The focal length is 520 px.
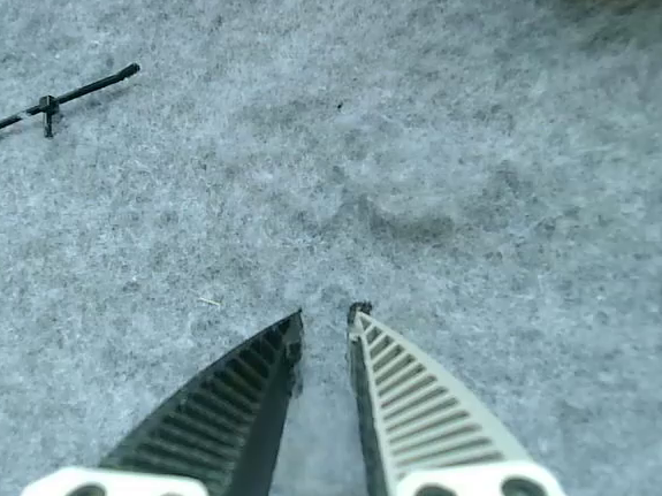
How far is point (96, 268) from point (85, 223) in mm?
15

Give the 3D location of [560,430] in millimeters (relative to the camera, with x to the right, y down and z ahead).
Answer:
(52, 42, 121)

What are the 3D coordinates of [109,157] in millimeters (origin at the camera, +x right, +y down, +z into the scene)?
(-69, -28, 161)

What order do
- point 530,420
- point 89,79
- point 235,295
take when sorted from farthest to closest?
point 89,79 → point 235,295 → point 530,420

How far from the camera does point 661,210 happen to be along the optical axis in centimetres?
12.1

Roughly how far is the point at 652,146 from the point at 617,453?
0.070 meters

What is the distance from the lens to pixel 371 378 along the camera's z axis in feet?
0.344

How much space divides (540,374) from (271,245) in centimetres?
7.5

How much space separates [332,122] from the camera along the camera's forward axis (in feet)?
0.470

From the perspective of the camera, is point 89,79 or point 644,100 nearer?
point 644,100

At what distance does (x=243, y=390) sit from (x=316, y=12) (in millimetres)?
106

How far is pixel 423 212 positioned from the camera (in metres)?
0.134

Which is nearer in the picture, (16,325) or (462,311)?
(462,311)

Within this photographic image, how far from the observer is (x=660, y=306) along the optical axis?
11.9 centimetres

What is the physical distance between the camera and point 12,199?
0.555 feet

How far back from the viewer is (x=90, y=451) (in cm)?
15.1

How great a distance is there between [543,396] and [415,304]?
0.036 metres

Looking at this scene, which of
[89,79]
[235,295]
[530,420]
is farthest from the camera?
[89,79]

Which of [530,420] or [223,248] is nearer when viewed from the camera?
[530,420]

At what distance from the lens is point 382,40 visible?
0.466 feet

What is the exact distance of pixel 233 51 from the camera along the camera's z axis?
0.154 metres

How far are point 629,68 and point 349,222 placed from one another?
2.99 inches

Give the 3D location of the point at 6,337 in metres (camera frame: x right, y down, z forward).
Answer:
(-0.104, 0.029, 0.164)
